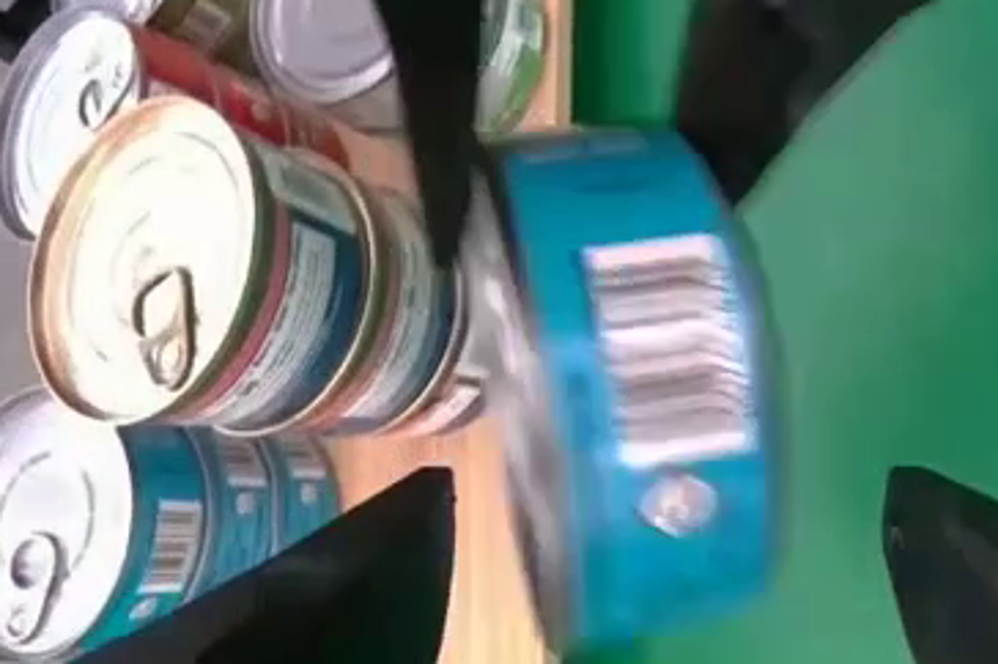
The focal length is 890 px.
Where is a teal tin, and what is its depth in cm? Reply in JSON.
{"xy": [610, 270], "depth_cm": 11.5}
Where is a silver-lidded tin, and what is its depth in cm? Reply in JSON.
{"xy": [324, 56], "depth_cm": 29.4}
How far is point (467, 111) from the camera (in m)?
0.119
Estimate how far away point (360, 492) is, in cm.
33.9
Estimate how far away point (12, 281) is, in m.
1.970
